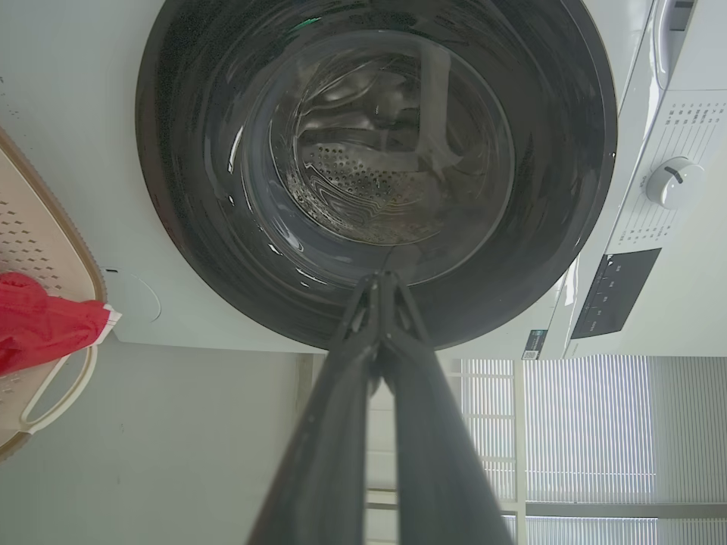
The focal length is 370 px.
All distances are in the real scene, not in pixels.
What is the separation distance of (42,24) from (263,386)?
119.9 cm

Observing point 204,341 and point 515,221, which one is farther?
point 204,341

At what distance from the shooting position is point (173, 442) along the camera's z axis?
34.57 inches

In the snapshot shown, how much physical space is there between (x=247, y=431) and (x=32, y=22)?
117.3 cm

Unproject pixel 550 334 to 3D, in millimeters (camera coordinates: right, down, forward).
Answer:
(284, 94, 548)

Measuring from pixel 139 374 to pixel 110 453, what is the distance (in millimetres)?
147

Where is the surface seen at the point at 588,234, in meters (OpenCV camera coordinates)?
(0.249, -0.042, 0.393)

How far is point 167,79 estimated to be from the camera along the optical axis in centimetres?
36.5

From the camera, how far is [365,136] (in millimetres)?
457

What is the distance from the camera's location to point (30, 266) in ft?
1.50

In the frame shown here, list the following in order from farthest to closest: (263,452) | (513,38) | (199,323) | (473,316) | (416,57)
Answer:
(263,452)
(199,323)
(473,316)
(416,57)
(513,38)

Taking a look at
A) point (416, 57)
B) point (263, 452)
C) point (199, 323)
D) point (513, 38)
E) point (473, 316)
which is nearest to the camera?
point (513, 38)

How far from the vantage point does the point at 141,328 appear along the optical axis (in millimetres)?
643

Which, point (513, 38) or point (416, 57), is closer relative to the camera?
point (513, 38)

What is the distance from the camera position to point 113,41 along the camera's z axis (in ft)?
1.24

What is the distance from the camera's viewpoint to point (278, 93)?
412 millimetres

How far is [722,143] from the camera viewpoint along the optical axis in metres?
0.37

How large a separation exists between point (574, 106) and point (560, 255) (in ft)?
0.54

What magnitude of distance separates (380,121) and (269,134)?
134 millimetres

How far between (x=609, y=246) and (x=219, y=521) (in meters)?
1.22

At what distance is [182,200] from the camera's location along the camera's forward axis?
1.442 ft

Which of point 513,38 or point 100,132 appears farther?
point 100,132

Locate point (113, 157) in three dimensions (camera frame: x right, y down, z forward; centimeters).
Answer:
(-30.3, -13.9, 45.5)
